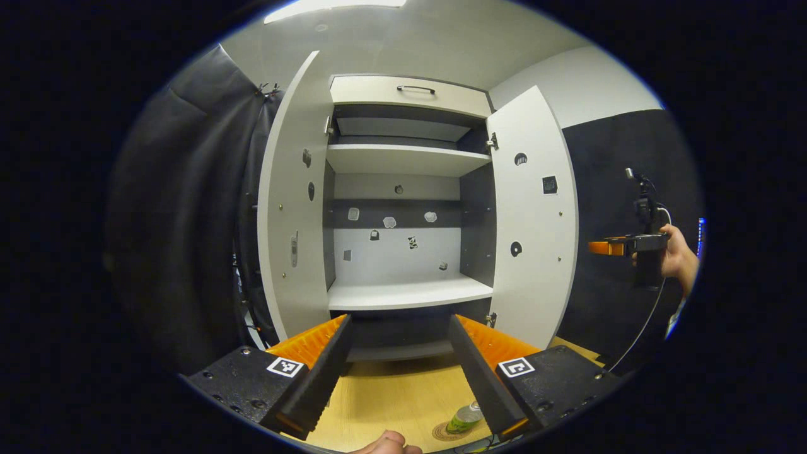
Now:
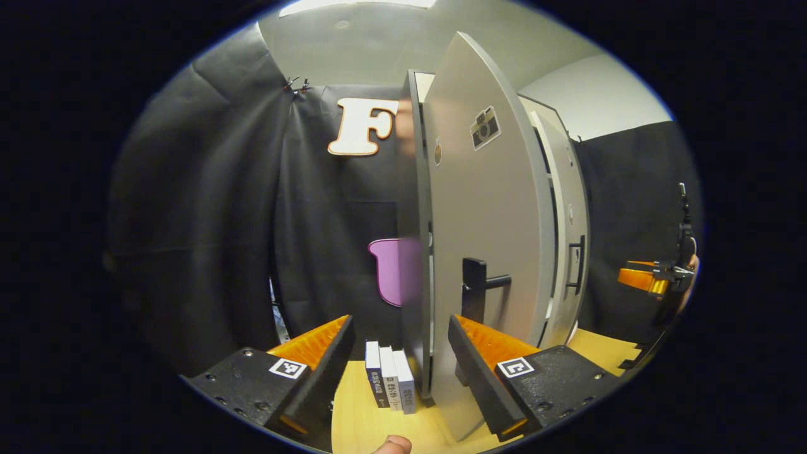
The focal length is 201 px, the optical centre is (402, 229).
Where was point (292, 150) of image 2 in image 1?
[258, 145]
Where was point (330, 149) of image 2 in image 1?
hidden
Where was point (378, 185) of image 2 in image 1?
hidden
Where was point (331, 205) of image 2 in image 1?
hidden
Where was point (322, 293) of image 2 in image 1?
hidden
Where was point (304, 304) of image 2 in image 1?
[258, 269]
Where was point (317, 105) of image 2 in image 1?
hidden
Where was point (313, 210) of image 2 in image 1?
hidden
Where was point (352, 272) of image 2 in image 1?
hidden
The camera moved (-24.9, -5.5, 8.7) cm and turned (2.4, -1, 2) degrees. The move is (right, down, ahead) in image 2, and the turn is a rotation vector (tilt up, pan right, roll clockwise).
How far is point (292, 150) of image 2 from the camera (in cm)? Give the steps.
Match in image 1: (258, 145)
Lens distortion: too large to triangulate
Depth ≈ 59.0 cm
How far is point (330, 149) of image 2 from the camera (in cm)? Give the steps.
Match in image 1: hidden, so can't triangulate
Depth ≈ 61.4 cm
